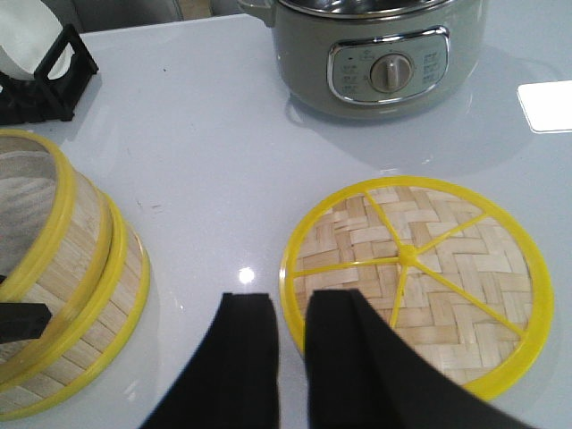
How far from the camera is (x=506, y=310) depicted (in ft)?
1.12

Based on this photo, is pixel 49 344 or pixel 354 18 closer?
pixel 49 344

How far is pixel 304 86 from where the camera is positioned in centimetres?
50.4

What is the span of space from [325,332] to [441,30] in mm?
408

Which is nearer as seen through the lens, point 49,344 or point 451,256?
point 49,344

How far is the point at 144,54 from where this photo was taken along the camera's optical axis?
0.70 metres

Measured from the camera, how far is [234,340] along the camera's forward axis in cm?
8.7

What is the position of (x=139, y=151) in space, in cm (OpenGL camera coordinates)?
(-18.2, 6.7, -56.1)

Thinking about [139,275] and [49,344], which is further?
[139,275]

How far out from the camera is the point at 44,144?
1.251ft

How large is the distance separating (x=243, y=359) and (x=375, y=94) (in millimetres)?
418

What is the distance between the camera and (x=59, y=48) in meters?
0.60

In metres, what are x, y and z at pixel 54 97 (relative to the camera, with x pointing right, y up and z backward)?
(-0.304, 0.142, -0.593)

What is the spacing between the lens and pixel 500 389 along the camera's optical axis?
1.032 ft

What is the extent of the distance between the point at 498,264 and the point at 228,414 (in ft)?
1.14

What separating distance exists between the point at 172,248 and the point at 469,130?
35.1 cm

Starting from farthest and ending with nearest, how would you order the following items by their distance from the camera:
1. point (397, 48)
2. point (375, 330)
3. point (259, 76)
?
point (259, 76) > point (397, 48) > point (375, 330)

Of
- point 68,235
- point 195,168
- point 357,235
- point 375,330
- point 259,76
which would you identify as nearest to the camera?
point 375,330

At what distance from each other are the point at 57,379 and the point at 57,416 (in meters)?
0.04

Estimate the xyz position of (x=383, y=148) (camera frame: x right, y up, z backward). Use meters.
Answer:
(0.114, 0.063, -0.500)

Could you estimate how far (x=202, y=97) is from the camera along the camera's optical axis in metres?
0.61

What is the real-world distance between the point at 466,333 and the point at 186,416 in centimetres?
31.1

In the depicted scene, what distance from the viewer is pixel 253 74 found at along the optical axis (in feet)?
2.05
